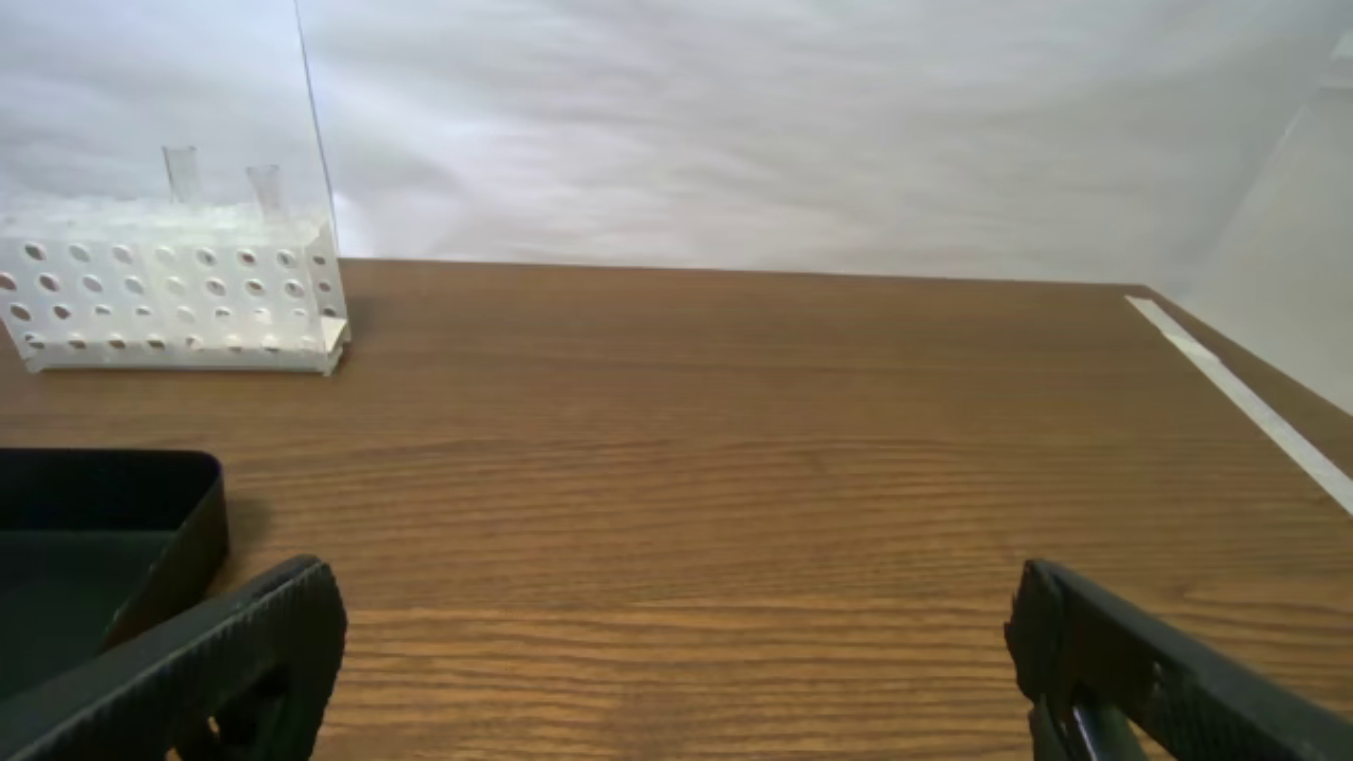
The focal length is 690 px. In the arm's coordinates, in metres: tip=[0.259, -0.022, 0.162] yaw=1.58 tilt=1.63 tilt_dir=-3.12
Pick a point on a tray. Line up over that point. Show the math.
Tray: at (115, 537)
Where the gripper would land: below the picture
Offset right in the picture ≈ -0.256 m
Offset up in the picture ≈ 0.144 m
Picture right, in the arm's axes = (cos(yaw), sin(yaw)) = (cos(1.58), sin(1.58)) = (-0.009, 1.000)
Picture up, in the arm's axes = (-sin(yaw), cos(yaw)) = (-1.000, -0.009)
Move = offset right · picture right + offset up · picture up = -0.256 · (-0.009, 1.000) + 0.144 · (-1.000, -0.009) = (-0.142, -0.257) m
Goal = tip + move = (0.259, -0.022) + (-0.142, -0.257) = (0.117, -0.279) m
Length of the move = √((-0.142)² + (-0.257)²) = 0.294 m
Already lined up (within 0.02 m)? 0.294 ≥ 0.02, so no
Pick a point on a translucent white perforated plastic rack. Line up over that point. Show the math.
Translucent white perforated plastic rack: at (149, 284)
Where the gripper would land: below the picture
Offset right in the picture ≈ -0.325 m
Offset up in the picture ≈ 0.285 m
Picture right, in the arm's axes = (cos(yaw), sin(yaw)) = (cos(1.58), sin(1.58)) = (-0.009, 1.000)
Picture up, in the arm's axes = (-sin(yaw), cos(yaw)) = (-1.000, -0.009)
Move = offset right · picture right + offset up · picture up = -0.325 · (-0.009, 1.000) + 0.285 · (-1.000, -0.009) = (-0.282, -0.328) m
Goal = tip + move = (0.259, -0.022) + (-0.282, -0.328) = (-0.023, -0.350) m
Length of the move = √((-0.282)² + (-0.328)²) = 0.433 m
Already lined up (within 0.02 m)? 0.433 ≥ 0.02, so no
